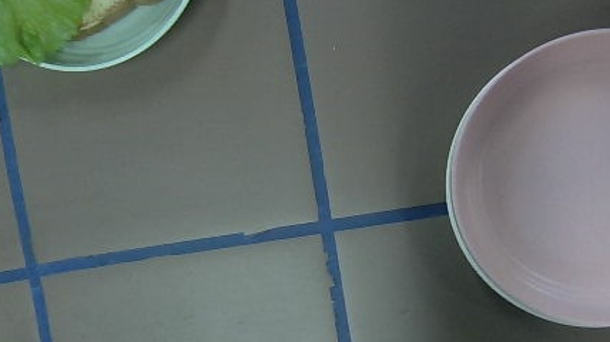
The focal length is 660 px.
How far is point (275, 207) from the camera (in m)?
0.51
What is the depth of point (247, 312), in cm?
51.9
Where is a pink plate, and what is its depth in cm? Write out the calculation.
Pixel: (600, 167)
Edge pixels: (600, 30), (600, 325)
Size in pixels = 325 - 30 = 295 px
Real size ≈ 20.3 cm
Distance = focal length · real size / size in pixels = 660 · 20.3 / 295 = 45.4 cm
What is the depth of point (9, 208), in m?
0.54
